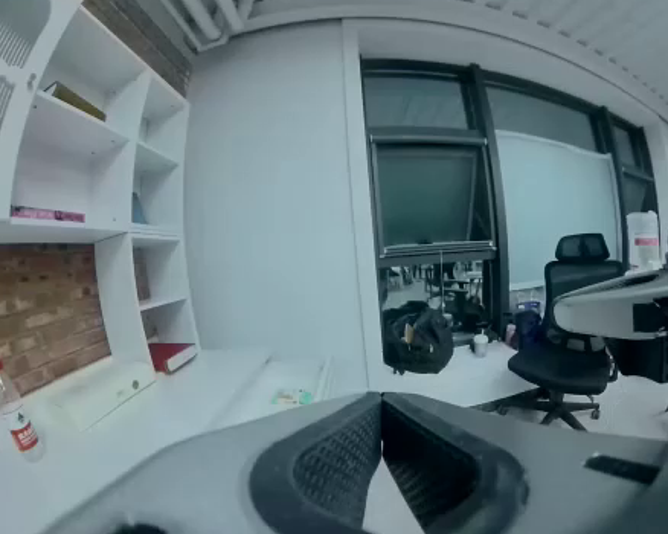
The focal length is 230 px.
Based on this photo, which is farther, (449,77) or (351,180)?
(449,77)

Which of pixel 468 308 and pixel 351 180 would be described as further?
pixel 468 308

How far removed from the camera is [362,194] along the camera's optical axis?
1.19 metres

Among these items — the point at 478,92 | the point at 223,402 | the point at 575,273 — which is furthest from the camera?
the point at 478,92

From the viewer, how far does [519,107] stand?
139.2 centimetres

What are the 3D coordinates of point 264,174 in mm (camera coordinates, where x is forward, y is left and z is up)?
(1238, 389, 505)

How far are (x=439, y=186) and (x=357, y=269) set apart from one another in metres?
0.92

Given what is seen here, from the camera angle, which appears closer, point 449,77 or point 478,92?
point 478,92

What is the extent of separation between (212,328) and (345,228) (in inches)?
38.06

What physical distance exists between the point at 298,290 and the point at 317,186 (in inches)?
22.12

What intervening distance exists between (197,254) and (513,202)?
7.194ft

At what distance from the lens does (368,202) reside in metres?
1.19

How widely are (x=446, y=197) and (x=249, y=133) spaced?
1351 mm

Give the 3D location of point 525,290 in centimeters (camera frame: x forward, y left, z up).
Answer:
(139.4, -146.5, -17.0)

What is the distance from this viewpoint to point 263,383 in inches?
33.40

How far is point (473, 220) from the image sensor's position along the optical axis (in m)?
1.49

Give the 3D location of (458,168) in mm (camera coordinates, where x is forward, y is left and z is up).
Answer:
(1487, -896, 754)

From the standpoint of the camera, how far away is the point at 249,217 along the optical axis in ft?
4.11

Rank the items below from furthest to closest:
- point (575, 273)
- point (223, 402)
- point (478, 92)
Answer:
point (478, 92)
point (575, 273)
point (223, 402)

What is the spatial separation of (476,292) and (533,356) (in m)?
0.66

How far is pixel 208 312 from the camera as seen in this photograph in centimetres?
130.0

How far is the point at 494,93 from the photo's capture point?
1.41 metres

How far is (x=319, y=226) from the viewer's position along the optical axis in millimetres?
1220
